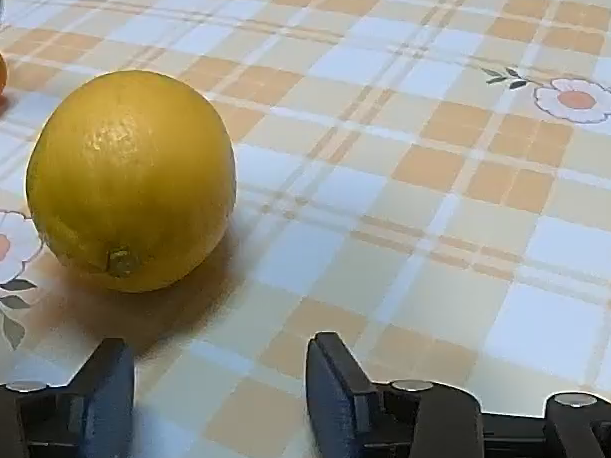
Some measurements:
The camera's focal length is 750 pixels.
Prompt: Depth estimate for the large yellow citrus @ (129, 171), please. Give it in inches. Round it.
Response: About 7 in.

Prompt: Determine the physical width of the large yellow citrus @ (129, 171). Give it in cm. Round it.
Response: About 5 cm.

